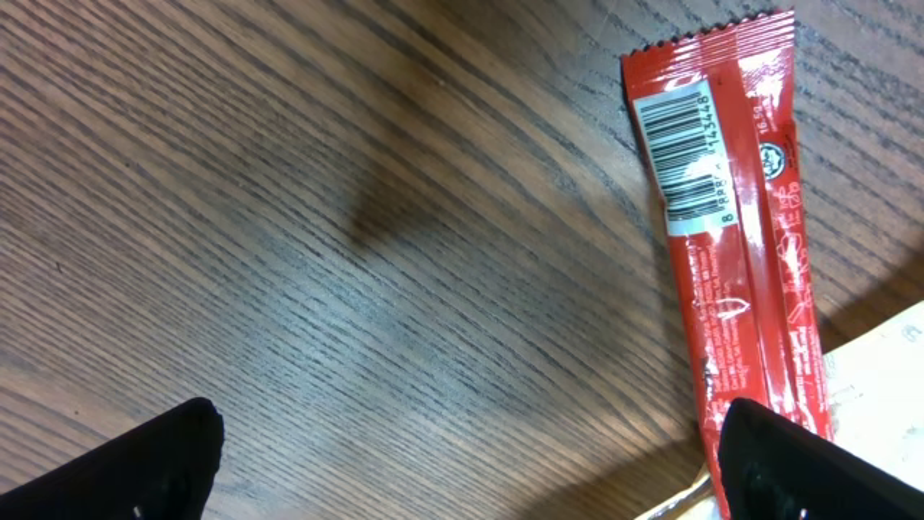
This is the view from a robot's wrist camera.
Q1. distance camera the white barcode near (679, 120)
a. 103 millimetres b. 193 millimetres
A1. a

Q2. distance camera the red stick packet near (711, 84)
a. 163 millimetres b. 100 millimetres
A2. b

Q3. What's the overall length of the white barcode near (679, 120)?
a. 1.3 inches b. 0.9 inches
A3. a

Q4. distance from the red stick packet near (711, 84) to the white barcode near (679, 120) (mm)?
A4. 9 millimetres

